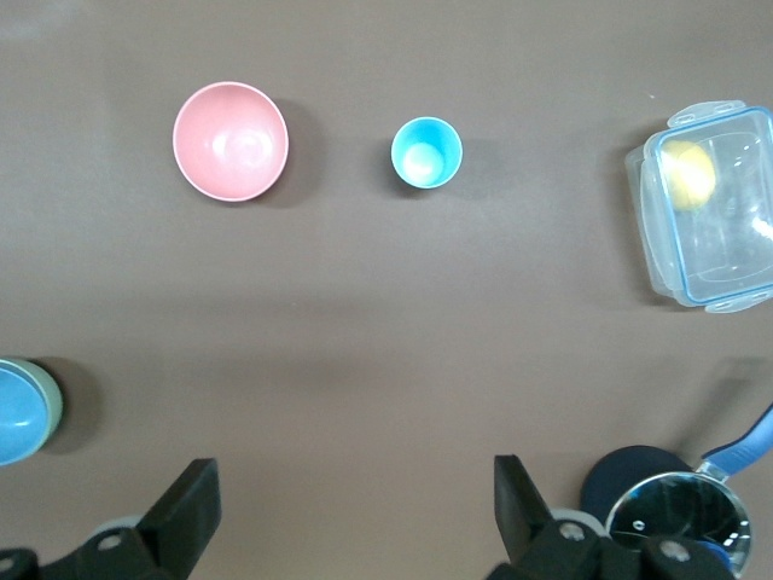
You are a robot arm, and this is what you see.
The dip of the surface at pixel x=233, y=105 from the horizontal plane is 38°.
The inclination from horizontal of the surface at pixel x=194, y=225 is 0°.
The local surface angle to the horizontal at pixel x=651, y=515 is 4°.
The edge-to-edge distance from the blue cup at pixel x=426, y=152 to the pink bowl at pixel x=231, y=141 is 12.3 centimetres.
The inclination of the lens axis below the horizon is 84°.
